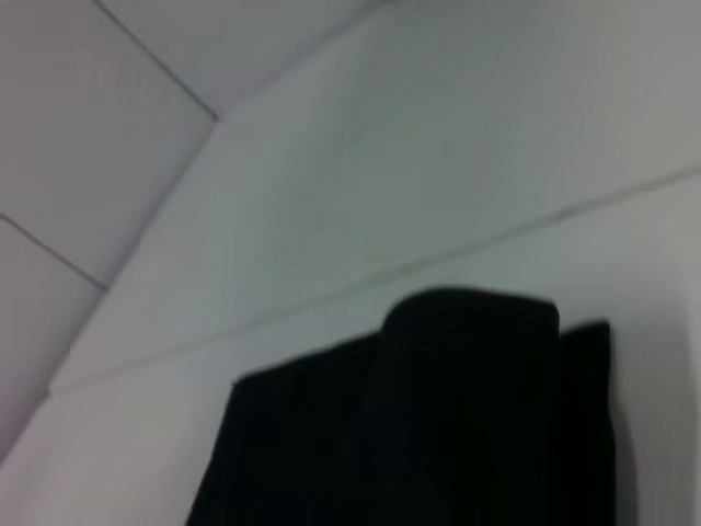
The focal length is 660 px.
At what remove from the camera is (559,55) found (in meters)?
0.512

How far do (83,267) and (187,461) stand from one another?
533 millimetres

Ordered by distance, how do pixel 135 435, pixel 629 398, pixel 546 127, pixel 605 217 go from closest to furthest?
pixel 629 398 < pixel 605 217 < pixel 546 127 < pixel 135 435

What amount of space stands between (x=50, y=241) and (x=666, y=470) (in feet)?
2.800

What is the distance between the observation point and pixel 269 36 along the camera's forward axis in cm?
102.0

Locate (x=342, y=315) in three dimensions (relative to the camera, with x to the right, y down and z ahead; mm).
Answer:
(-11, 36, 473)

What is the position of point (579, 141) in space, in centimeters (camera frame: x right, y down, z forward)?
(13.9, -7.7, 41.7)

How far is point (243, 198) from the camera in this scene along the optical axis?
803mm

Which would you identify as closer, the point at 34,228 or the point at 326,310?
the point at 326,310

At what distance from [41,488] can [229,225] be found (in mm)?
330

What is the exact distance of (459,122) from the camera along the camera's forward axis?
55.0 centimetres

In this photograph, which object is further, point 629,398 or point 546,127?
point 546,127

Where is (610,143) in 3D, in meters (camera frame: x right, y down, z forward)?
(0.150, -0.072, 0.396)

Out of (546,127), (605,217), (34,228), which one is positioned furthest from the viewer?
(34,228)

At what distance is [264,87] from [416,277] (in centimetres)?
74.7

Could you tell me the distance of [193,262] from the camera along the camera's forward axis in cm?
77.5

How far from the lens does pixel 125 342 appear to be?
751 millimetres

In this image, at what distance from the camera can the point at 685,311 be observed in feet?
0.932

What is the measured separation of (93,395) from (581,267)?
55.5cm

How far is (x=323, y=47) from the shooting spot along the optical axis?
101.6cm

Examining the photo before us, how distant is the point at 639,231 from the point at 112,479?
0.450 metres

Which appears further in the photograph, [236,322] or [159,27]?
[159,27]

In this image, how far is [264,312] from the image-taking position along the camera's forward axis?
0.561 meters
